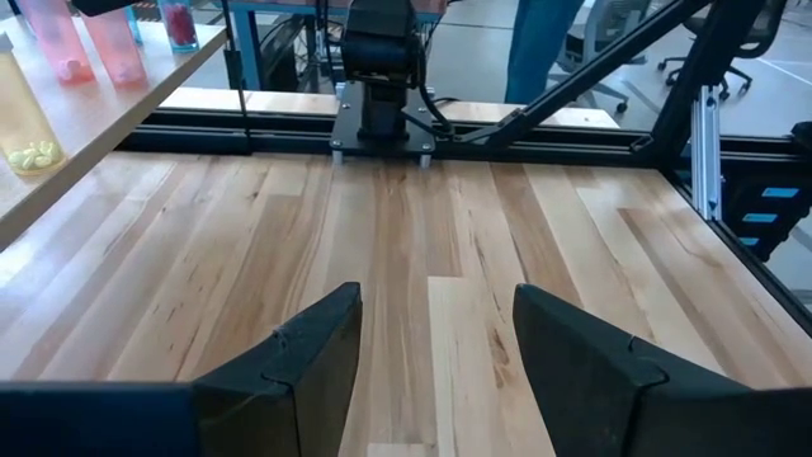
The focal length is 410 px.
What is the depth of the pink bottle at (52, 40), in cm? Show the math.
Real span ~ 2.4 cm
Endpoints: (40, 47), (75, 30)
Span in pixels = sqrt((75 - 40)**2 + (47 - 30)**2) = 39 px
Depth = focal length * real span / span in pixels = 410 * 2.4 / 39 = 25.2 cm
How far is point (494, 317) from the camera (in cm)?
32.6
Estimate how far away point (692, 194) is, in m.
0.474
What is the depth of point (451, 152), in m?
0.503
